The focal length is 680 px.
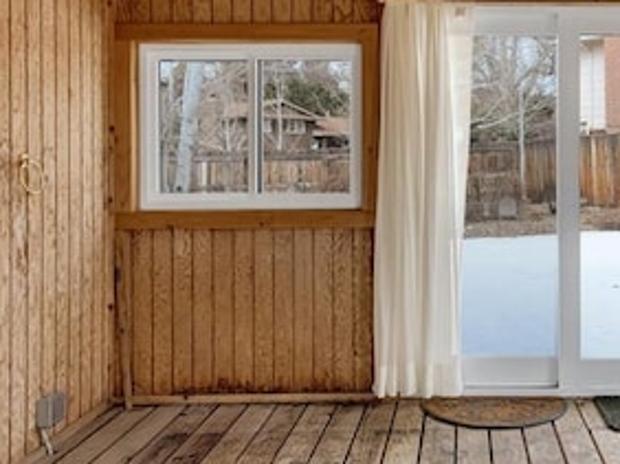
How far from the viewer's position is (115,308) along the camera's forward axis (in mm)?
3905

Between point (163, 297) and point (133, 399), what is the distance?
1.72ft

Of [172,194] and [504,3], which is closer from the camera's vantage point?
[504,3]

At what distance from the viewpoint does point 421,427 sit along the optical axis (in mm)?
3261

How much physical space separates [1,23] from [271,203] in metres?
1.44

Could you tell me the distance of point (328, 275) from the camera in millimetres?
3670

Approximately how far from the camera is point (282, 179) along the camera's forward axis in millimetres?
3726

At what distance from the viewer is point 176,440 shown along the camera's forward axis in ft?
11.1

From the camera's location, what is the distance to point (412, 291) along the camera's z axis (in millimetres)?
3468

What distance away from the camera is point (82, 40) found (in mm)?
3517

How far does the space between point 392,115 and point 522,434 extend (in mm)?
1623

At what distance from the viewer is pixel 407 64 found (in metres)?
3.33

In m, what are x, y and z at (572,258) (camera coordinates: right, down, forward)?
(1.35, 0.15, 3.36)

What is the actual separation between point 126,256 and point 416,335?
1.56 meters

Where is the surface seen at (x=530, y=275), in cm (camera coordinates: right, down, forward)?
(116, 24, 348)

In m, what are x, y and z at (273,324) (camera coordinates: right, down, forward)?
(-0.15, 0.46, 3.75)

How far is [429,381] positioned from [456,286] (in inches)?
19.0

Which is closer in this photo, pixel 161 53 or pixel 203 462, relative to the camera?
pixel 203 462

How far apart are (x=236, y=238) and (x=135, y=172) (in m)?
0.63

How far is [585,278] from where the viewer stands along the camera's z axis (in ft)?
11.1
